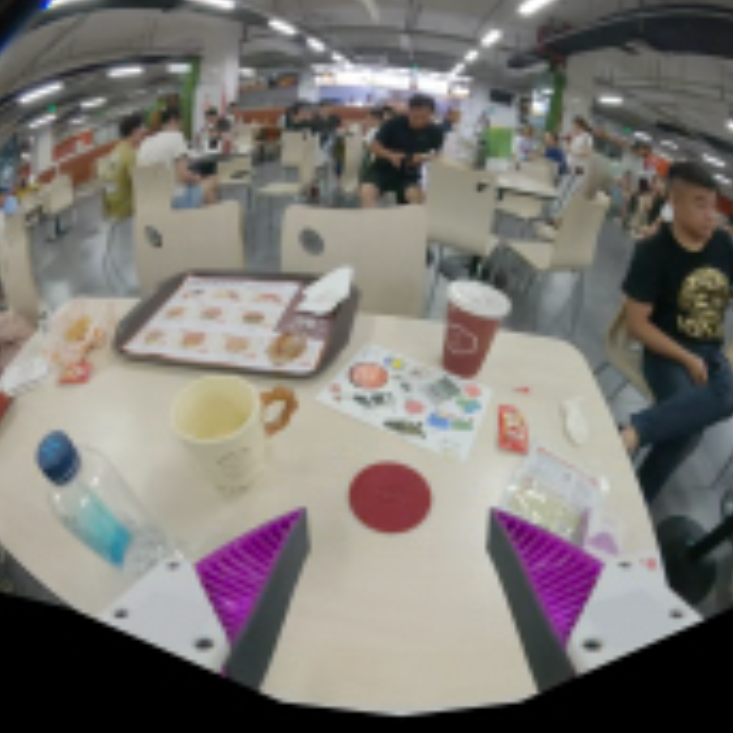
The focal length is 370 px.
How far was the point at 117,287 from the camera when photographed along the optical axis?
236.9 cm

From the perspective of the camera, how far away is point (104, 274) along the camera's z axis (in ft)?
8.41

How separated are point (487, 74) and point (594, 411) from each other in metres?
7.47

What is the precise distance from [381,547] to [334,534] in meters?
0.05

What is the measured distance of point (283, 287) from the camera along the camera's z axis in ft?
2.32

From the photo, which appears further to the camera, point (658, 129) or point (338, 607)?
point (658, 129)

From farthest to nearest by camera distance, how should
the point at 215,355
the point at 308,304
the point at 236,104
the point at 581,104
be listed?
the point at 236,104 → the point at 581,104 → the point at 308,304 → the point at 215,355

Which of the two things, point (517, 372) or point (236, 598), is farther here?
point (517, 372)

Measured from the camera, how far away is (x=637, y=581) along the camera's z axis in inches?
2.61

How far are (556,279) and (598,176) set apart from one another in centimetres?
331.3

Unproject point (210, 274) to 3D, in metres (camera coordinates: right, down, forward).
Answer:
(-0.338, -0.197, 0.737)

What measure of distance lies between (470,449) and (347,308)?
0.995 feet

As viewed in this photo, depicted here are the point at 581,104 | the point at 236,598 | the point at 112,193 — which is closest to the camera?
the point at 236,598

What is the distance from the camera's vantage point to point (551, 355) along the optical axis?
606mm

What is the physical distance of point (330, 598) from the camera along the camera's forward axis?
29.6 cm

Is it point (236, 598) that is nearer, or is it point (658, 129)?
point (236, 598)

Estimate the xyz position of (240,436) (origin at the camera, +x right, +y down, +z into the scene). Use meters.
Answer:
(-0.115, 0.062, 0.320)

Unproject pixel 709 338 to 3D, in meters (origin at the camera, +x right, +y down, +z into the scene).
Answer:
(1.126, -0.105, 0.827)

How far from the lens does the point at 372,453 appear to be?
1.413 ft

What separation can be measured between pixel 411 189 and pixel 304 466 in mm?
2440

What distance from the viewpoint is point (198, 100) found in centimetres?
488.8

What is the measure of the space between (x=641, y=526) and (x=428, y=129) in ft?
8.22

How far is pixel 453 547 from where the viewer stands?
341 millimetres
